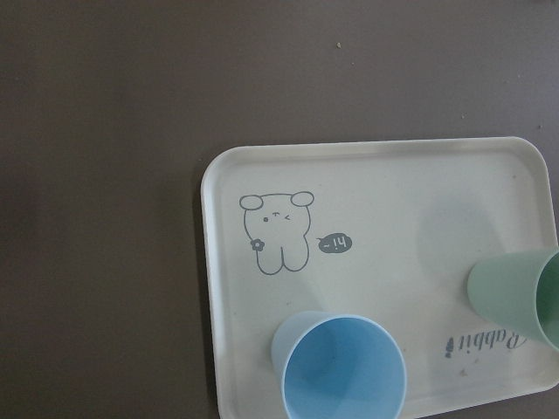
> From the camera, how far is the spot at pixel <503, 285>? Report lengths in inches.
11.9 inches
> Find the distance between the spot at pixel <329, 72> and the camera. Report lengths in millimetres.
342 millimetres
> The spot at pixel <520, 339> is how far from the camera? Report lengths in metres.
0.358 metres
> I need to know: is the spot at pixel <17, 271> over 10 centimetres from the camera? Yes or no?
yes
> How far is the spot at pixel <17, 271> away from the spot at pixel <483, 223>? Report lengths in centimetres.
37.1 centimetres
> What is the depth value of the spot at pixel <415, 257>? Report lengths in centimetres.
34.3 centimetres
